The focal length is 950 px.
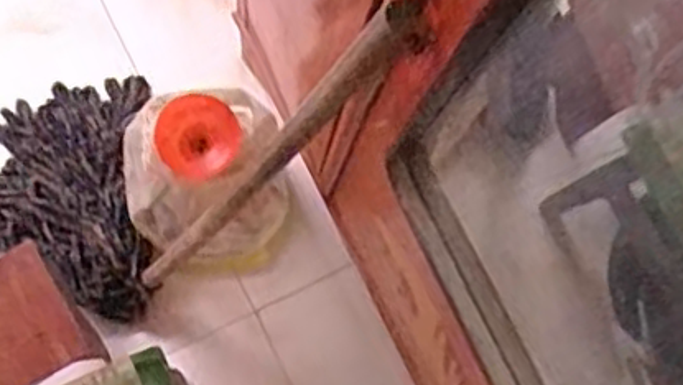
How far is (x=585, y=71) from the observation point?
5.631 ft

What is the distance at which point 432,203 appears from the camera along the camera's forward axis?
1.033 metres

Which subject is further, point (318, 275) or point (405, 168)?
point (318, 275)

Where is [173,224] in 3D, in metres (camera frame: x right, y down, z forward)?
(-0.257, 0.049, 1.445)

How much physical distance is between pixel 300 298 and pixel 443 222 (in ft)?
2.512

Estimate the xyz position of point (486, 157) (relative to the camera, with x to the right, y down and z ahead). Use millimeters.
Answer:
(262, -65, 1803)

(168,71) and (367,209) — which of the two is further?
(168,71)

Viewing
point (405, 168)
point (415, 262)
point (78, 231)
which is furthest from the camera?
point (78, 231)

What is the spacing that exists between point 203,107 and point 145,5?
0.559m

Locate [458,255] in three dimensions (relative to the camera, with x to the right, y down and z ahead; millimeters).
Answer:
(124, 68, 1052)

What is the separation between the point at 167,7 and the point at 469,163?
64.1cm

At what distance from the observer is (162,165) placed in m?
1.358

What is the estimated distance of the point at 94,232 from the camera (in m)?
1.677

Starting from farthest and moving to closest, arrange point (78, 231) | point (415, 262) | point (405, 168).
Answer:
point (78, 231)
point (415, 262)
point (405, 168)

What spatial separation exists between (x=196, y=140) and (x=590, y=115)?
29.11 inches

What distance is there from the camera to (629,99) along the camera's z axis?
1.690 meters

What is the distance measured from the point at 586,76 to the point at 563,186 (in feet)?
0.636

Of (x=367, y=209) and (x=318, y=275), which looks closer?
(x=367, y=209)

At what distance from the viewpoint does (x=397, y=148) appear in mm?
1005

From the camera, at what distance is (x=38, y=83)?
1754 mm

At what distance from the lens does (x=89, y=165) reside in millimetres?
1704

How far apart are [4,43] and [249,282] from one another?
65.4 cm

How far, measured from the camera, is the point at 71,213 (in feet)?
5.526
